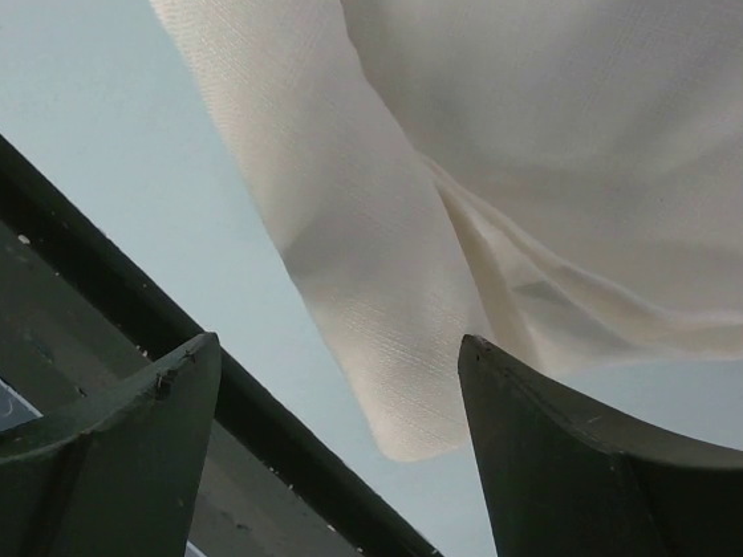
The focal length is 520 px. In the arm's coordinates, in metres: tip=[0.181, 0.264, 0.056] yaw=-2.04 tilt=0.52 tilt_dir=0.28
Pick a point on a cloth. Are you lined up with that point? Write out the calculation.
Cloth: at (510, 154)
Where the gripper would land: (351, 324)
Error right in the image: about 0.037 m
Error up in the image: about 0.049 m
Image right, in the arm's axes = (cos(yaw), sin(yaw)) = (cos(-2.04), sin(-2.04)) = (-0.452, -0.892)
Image up, in the arm's axes = (-sin(yaw), cos(yaw)) = (0.892, -0.452)
Move = error right * image right + error up * image up = 0.037 * (-0.452, -0.892) + 0.049 * (0.892, -0.452) = (0.027, -0.055) m
New position = tip + move = (0.181, 0.264) + (0.027, -0.055) = (0.208, 0.209) m
Distance to move = sqrt(0.027^2 + (-0.055)^2) = 0.061 m
Lined up (within 0.02 m)? 0.061 >= 0.02, so no
